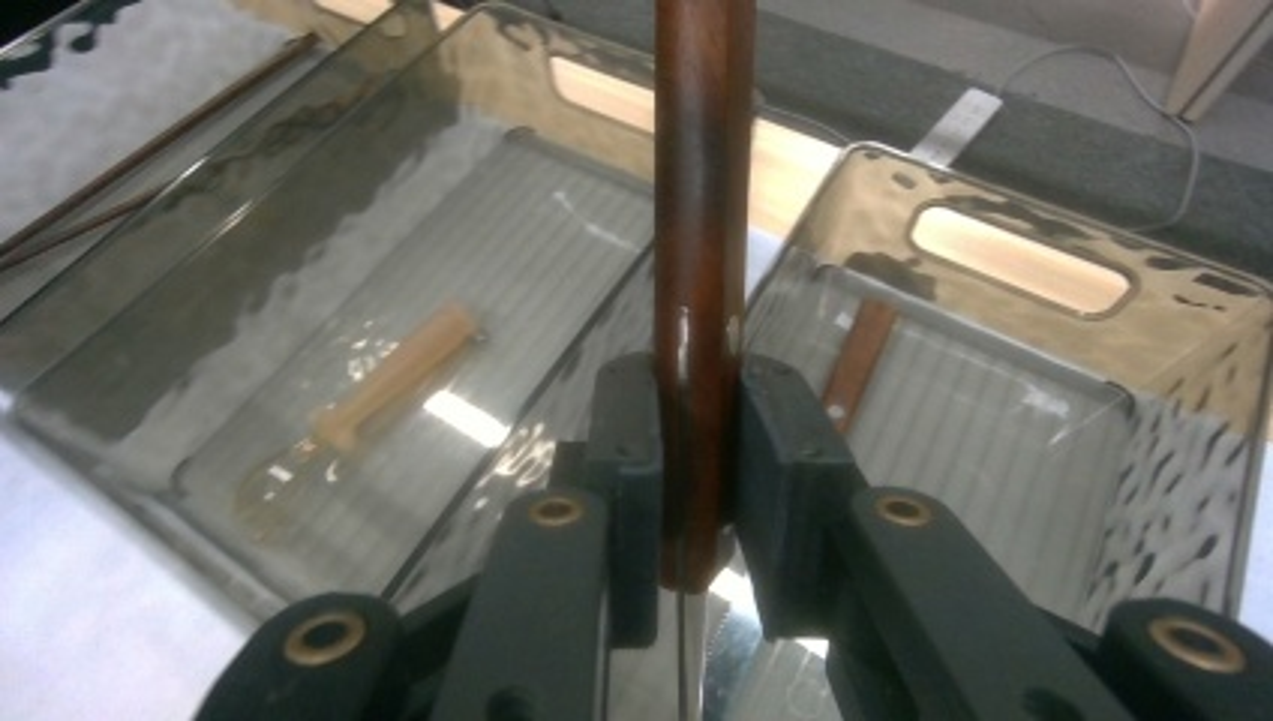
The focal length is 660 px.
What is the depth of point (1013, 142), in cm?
129.6
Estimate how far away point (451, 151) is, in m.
0.350
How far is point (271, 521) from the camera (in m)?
0.268
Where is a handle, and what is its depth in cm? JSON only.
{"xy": [448, 328], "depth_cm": 29.4}
